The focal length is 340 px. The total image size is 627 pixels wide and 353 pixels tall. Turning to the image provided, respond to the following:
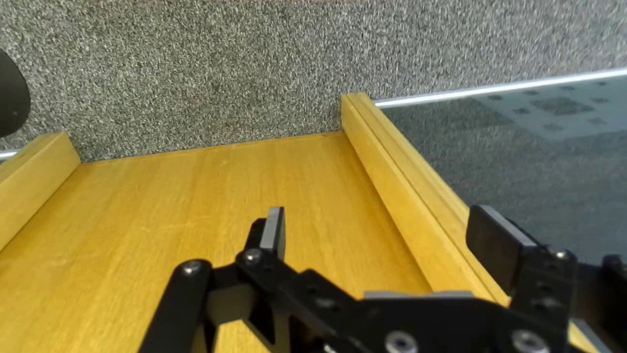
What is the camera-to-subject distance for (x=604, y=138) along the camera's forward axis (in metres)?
0.911

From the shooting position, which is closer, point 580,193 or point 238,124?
point 580,193

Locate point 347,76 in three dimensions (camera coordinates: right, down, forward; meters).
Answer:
(0.129, -0.328, 1.108)

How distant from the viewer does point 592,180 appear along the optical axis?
0.774 m

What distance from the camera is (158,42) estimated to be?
986mm

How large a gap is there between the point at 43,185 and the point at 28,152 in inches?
4.40

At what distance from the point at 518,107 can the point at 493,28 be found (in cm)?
27.1

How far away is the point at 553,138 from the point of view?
36.72 inches

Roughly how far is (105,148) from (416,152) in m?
1.003

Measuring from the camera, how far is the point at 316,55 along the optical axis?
106.1 cm

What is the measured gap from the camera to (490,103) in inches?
45.68

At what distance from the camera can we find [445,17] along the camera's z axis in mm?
1050

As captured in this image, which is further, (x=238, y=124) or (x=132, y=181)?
(x=238, y=124)

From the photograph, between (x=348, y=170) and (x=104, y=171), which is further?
(x=104, y=171)

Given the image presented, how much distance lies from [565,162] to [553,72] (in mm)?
539

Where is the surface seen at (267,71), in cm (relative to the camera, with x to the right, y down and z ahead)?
(-13.1, -33.2, 106.9)

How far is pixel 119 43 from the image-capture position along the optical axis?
3.200ft

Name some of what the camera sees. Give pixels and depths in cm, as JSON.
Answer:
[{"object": "floor", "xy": [196, 74], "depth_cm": 104.6}]
